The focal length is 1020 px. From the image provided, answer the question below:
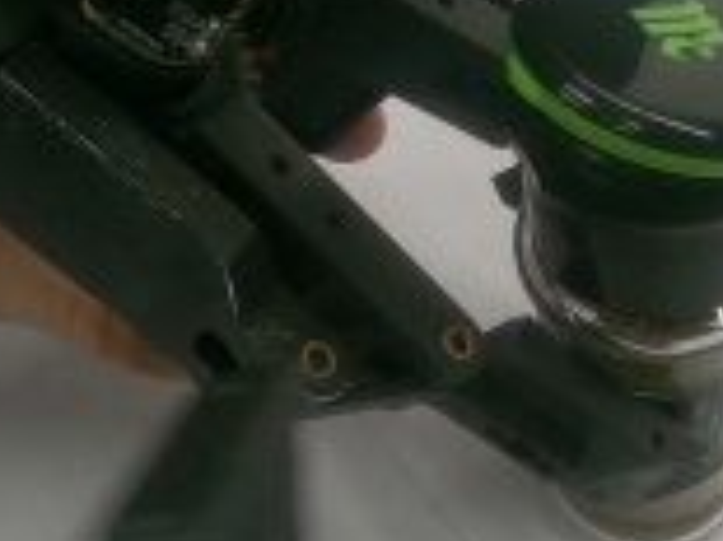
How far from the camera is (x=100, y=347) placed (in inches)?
6.22

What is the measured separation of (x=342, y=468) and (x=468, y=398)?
0.276 ft

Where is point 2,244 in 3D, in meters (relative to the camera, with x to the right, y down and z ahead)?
(-0.052, -0.003, 0.156)

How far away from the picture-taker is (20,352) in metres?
0.257

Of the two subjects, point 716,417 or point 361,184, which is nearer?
point 716,417

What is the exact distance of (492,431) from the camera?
0.149m

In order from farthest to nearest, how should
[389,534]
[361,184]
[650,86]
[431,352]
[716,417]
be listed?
[361,184], [389,534], [716,417], [431,352], [650,86]

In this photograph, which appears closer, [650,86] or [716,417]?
[650,86]

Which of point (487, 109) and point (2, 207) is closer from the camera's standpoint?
point (2, 207)

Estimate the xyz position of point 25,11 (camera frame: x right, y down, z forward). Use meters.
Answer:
(-0.037, -0.028, 0.119)

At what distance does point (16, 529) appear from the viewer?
22.7 centimetres

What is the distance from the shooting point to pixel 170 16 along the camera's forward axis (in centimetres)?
12.5

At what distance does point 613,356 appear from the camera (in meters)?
0.141

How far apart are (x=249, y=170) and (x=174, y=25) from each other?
1.9 cm

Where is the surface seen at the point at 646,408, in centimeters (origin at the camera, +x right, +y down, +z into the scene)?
(4.3, 2.1, 14.8)

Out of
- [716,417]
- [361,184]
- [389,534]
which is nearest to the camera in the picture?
[716,417]

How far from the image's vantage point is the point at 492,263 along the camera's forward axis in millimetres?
248

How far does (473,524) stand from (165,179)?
0.116 meters

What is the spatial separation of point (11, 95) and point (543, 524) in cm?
13.4

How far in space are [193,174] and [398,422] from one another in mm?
116

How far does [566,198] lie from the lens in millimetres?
125

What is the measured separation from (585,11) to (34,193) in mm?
70

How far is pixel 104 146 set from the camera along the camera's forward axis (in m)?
0.120
